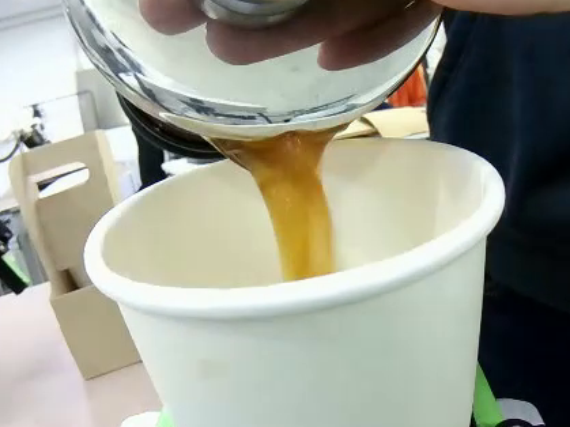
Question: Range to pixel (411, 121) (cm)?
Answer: 177.6 cm

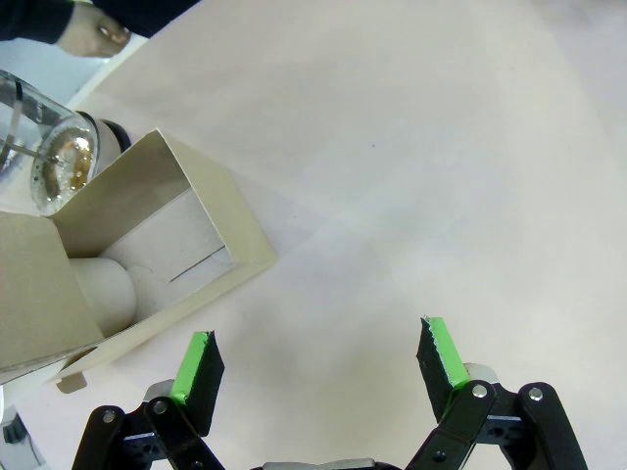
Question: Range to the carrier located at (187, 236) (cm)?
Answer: 25.8 cm

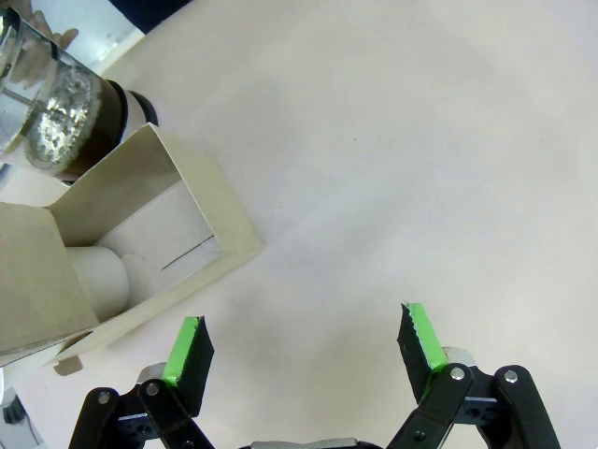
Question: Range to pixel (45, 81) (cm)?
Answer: 14.1 cm

